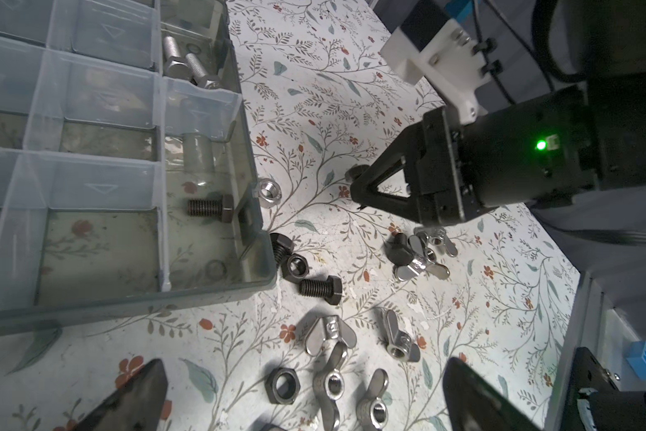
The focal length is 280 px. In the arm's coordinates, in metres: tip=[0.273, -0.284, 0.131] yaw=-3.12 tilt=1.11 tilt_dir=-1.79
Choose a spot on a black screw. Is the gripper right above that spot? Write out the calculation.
Black screw: at (219, 208)
Going straight down, the gripper lands at: (224, 397)
Error right in the image ≈ -0.026 m
Error up in the image ≈ 0.121 m
Image right, in the arm's axes = (cos(yaw), sin(yaw)) = (cos(-3.12), sin(-3.12)) = (-1.000, -0.022)
Image up, in the arm's axes = (-sin(yaw), cos(yaw)) = (0.022, -1.000)
Move = error right × image right + error up × image up = -0.026 × (-1.000, -0.022) + 0.121 × (0.022, -1.000) = (0.029, -0.120) m
Target = tip + move = (0.273, -0.284) + (0.029, -0.120) = (0.302, -0.404) m
Length of the move = √(0.029² + (-0.120)²) = 0.123 m
Lined up (within 0.02 m)? 0.123 ≥ 0.02, so no
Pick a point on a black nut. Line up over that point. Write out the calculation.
Black nut: at (277, 397)
Going straight down, the gripper lands at: (224, 397)
Error right in the image ≈ 0.032 m
Error up in the image ≈ 0.000 m
Image right, in the arm's axes = (cos(yaw), sin(yaw)) = (cos(-3.12), sin(-3.12)) = (-1.000, -0.022)
Image up, in the arm's axes = (-sin(yaw), cos(yaw)) = (0.022, -1.000)
Move = error right × image right + error up × image up = 0.032 × (-1.000, -0.022) + 0.000 × (0.022, -1.000) = (-0.032, -0.001) m
Target = tip + move = (0.273, -0.284) + (-0.032, -0.001) = (0.241, -0.285) m
Length of the move = √((-0.032)² + (-0.001)²) = 0.032 m
Lined up to begin with (within 0.02 m)? 0.032 ≥ 0.02, so no
